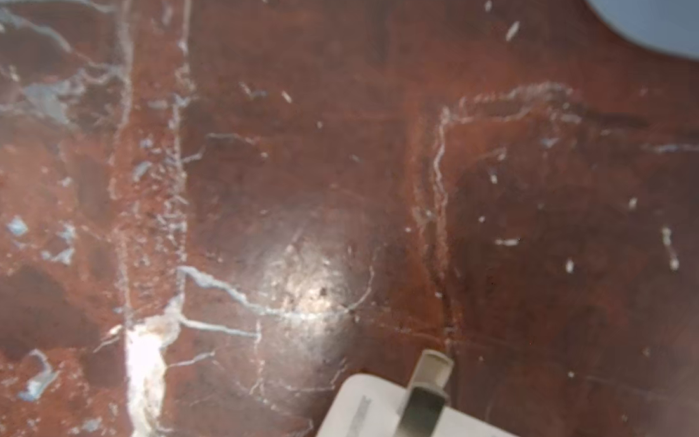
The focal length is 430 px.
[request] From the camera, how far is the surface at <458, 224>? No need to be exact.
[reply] 84 mm
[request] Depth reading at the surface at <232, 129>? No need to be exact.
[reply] 94 mm
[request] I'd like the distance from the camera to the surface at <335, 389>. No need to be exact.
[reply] 97 mm
